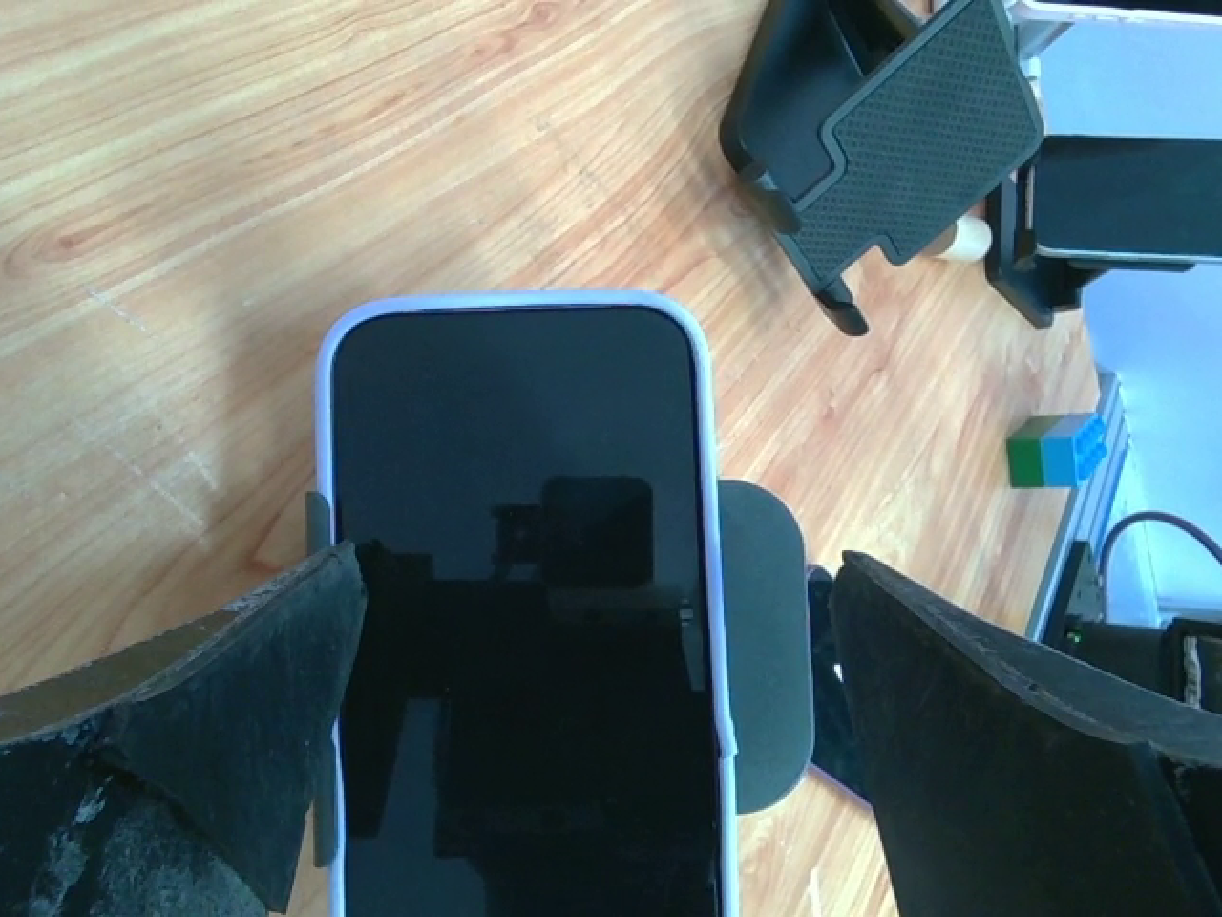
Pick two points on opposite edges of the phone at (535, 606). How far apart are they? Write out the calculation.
True span ≈ 6.4 cm
Endpoints: (367, 612), (721, 601)
Apparent span = sqrt((721 - 367)^2 + (612 - 601)^2) = 354 px
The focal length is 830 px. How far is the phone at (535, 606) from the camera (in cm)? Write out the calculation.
Depth = focal length * true span / apparent span = 830 * 6.4 / 354 = 15.0 cm
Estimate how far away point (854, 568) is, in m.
0.137
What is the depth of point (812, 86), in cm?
32.5
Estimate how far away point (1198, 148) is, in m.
0.455
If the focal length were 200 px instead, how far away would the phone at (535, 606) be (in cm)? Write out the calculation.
Depth = focal length * true span / apparent span = 200 * 6.4 / 354 = 3.6 cm
